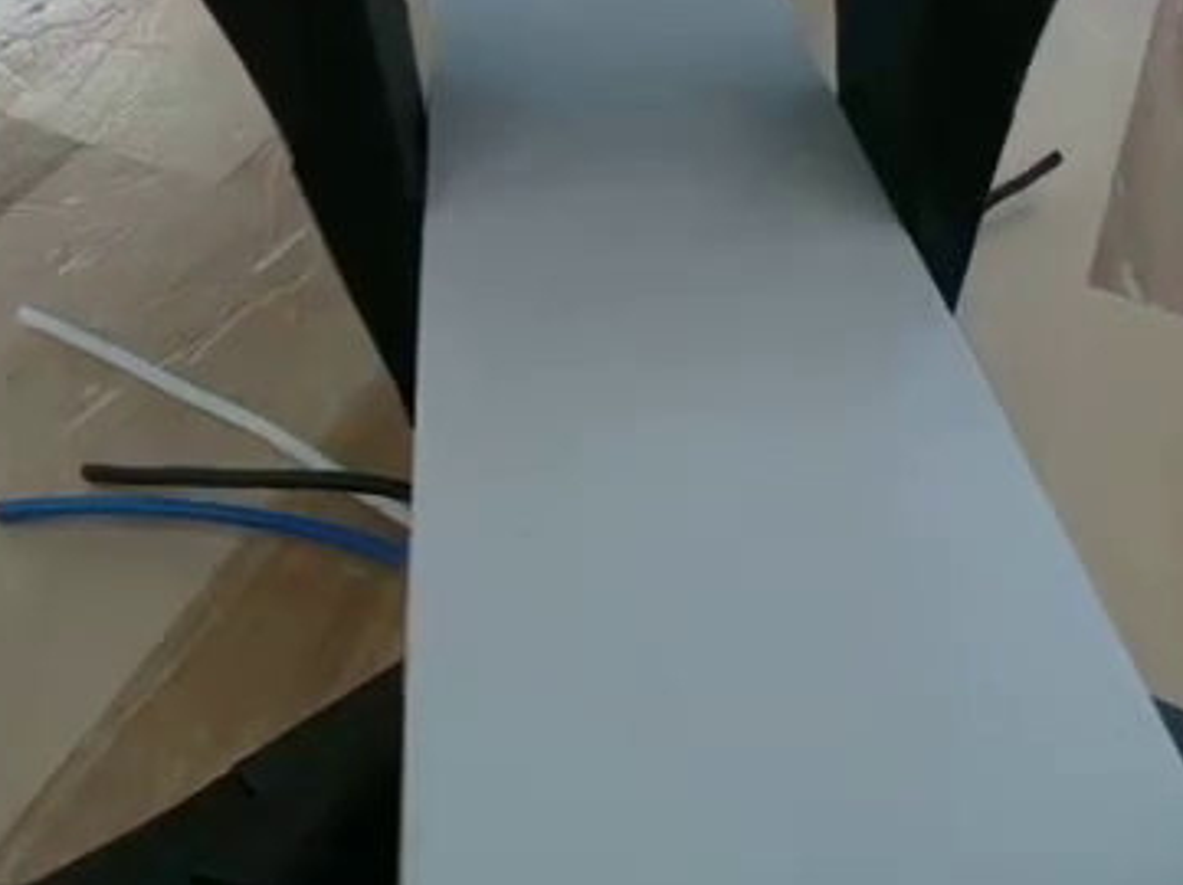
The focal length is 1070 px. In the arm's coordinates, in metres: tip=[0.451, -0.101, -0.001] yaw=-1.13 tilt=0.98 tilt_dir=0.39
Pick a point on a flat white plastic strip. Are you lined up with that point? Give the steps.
Flat white plastic strip: at (735, 565)
Spot straight below the gripper: (742, 687)
Gap right in the picture ≈ -0.006 m
Gap up in the picture ≈ -0.007 m, ignoring height (the point only appears above the landing spot because of the viewpoint)
Picture right, in the arm's axes = (cos(yaw), sin(yaw)) = (cos(-1.13), sin(-1.13)) = (0.427, -0.904)
Picture up, in the arm's axes = (-sin(yaw), cos(yaw)) = (0.904, 0.427)
Move = gap right × picture right + gap up × picture up = -0.006 × (0.427, -0.904) + (-0.007) × (0.904, 0.427) = (-0.009, 0.002) m
New position = tip + move = (0.451, -0.101) + (-0.009, 0.002) = (0.442, -0.099) m
Distance to move = √((-0.009)² + 0.002²) = 0.009 m
Lined up (within 0.02 m)? 0.009 < 0.02, so yes
